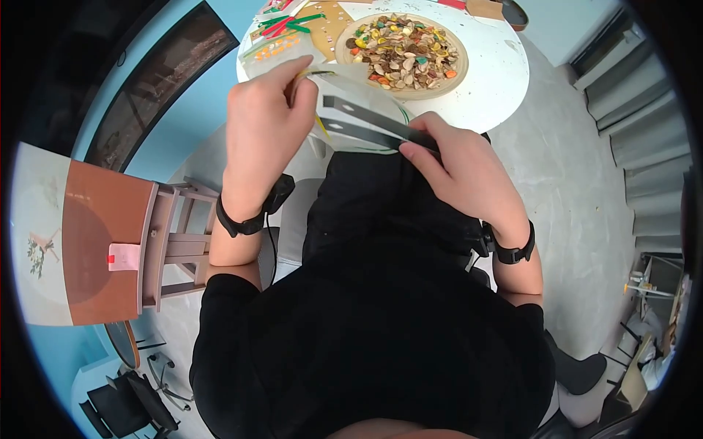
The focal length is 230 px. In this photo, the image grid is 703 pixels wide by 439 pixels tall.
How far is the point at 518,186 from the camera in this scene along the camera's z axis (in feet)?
3.03

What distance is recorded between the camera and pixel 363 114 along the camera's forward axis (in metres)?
0.24

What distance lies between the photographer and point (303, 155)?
1.05 m

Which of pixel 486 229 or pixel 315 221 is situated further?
pixel 315 221

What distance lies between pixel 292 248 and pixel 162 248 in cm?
54.1

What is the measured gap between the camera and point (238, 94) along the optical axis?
5.30 inches

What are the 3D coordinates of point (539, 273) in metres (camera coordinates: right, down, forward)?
(0.301, 0.085, 0.269)

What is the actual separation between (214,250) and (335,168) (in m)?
0.31

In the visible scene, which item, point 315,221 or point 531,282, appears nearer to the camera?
point 531,282

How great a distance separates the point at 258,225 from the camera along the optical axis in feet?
0.81

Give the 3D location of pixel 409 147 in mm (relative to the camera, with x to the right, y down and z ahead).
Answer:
(55, -77, 218)

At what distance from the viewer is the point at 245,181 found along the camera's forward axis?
0.18 meters

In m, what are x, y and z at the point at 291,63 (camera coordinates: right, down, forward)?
(-0.055, -0.133, 0.149)

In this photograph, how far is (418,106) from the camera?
0.40 m

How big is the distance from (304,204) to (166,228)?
560 millimetres

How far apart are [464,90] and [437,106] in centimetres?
9.2

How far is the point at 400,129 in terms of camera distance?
0.24 meters

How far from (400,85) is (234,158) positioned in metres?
0.35

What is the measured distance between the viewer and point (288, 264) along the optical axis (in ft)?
2.06

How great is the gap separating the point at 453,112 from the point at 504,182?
0.928 ft
